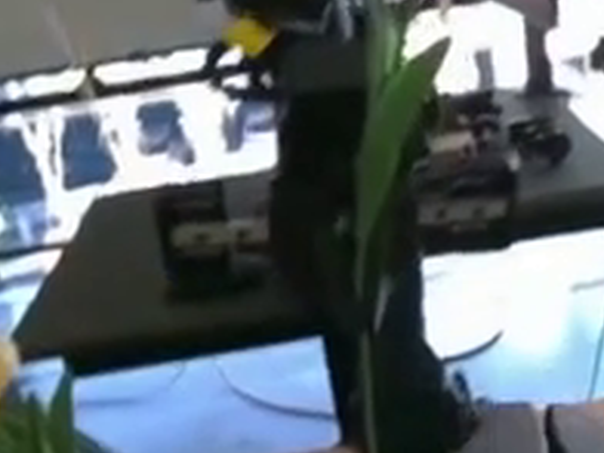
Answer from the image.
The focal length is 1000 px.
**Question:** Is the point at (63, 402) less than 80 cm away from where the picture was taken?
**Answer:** Yep

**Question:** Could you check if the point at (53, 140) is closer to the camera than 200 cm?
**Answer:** Nope

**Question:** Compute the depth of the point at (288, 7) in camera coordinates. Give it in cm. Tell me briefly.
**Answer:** I'd say 52.8 cm.

